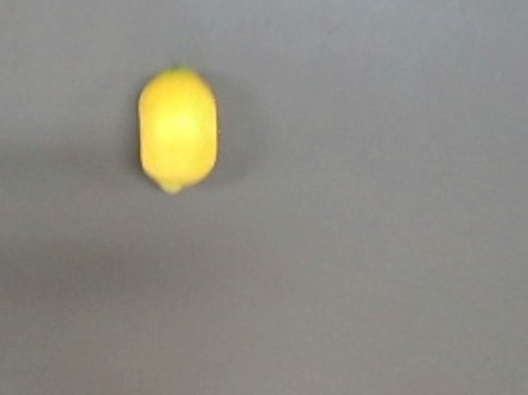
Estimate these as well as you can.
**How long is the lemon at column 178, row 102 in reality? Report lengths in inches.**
3 in.

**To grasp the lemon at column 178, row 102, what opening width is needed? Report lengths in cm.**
It measures about 6 cm.

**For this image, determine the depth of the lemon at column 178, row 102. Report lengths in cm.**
Roughly 54 cm from the viewpoint.

